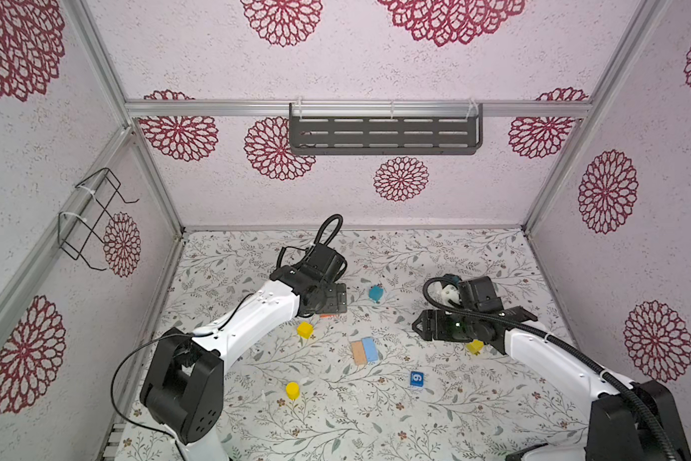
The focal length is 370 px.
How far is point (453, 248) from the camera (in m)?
1.187
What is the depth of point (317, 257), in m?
0.700
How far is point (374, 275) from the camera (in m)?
1.122
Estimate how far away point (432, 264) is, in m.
1.151
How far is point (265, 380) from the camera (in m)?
0.908
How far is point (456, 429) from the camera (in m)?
0.837
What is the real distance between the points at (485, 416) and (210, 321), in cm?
73.6
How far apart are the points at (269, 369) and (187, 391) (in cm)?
47.8
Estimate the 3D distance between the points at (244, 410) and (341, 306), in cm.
33.8
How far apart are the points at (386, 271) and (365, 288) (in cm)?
9.5
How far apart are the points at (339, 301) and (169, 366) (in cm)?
41.7
